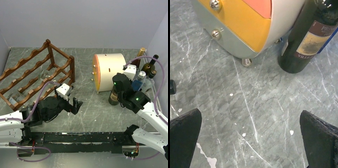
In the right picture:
(1) the depth at the wine bottle at (x=310, y=33), in cm? Format: JSON
Solution: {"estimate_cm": 31.4}
(2) Determine if the wine bottle at (x=310, y=33) is positioned left of the end effector. Format: JSON
Solution: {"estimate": false}
